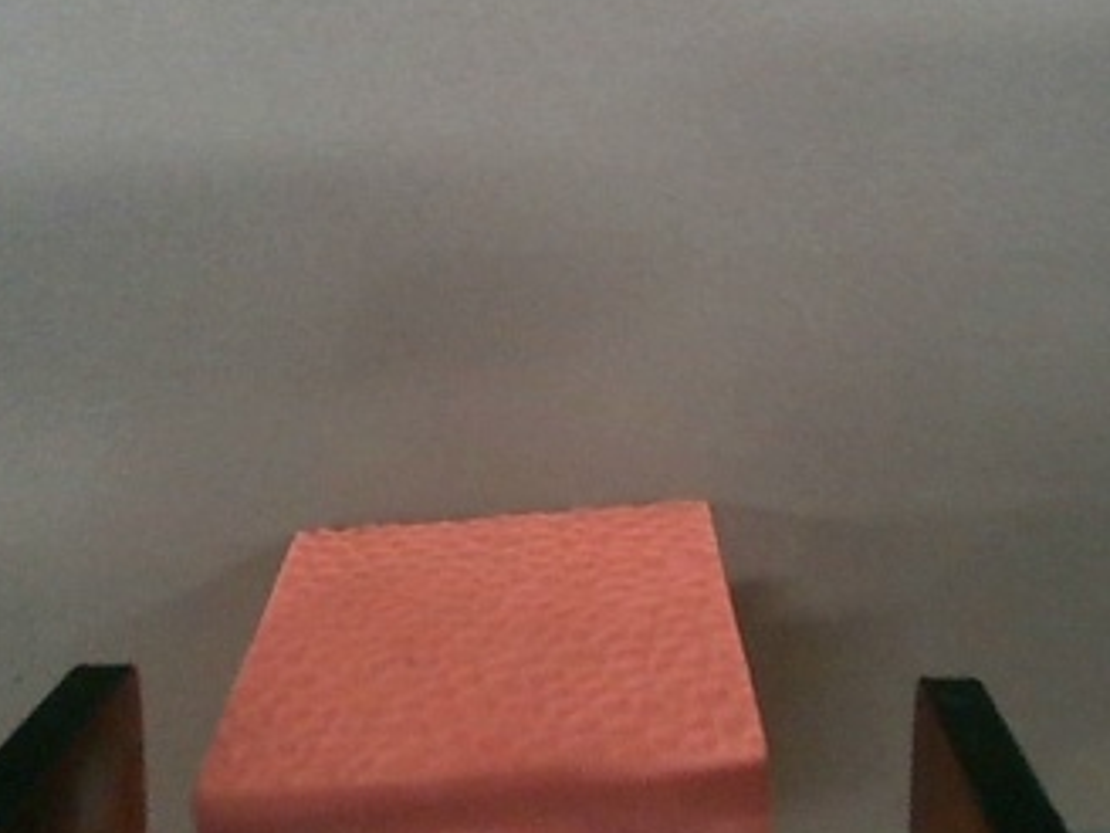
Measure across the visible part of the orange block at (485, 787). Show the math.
Real size ≈ 5.6 cm
Endpoints: (199, 807), (766, 769)
Size in the image = √((766 − 199)² + (807 − 769)²) = 568 px
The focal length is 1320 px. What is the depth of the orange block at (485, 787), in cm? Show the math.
Depth = focal length × real size / size in the image = 1320 × 5.6 / 568 = 13.0 cm
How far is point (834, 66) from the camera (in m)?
0.17
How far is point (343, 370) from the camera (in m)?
0.18
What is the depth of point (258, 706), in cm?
14.3
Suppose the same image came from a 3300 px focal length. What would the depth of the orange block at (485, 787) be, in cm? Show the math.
Depth = focal length × real size / size in the image = 3300 × 5.6 / 568 = 32.5 cm
